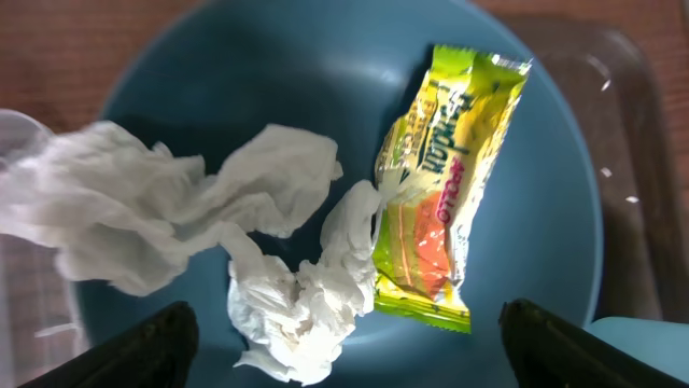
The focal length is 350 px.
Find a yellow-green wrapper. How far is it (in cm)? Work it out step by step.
Position in the image: (444, 139)
Edge pixels: (407, 316), (468, 48)
Apparent span = √((468 - 407)² + (316 - 48)²) = 275 px
Physical span ≈ 12.7 cm
Depth = focal length · physical span / apparent span = 350 · 12.7 / 275 = 16.2 cm
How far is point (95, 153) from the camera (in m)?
0.104
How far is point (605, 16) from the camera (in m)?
0.234
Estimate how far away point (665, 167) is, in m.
0.220
